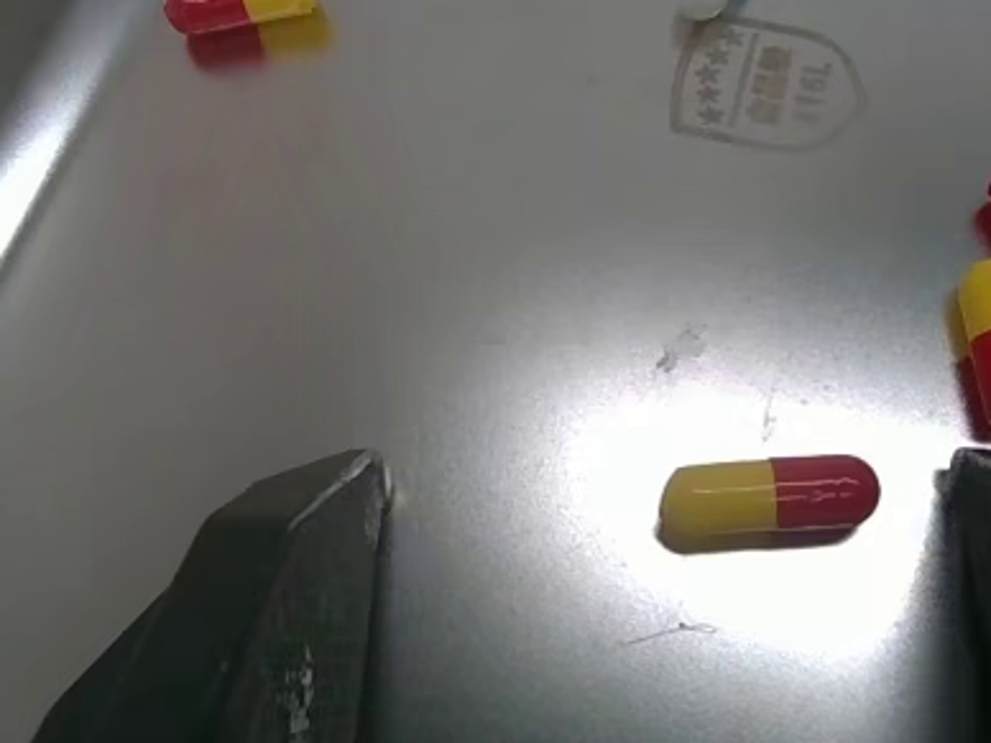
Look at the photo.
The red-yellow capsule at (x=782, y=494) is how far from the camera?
around 10.0 centimeters
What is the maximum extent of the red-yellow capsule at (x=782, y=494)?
around 2.2 centimeters
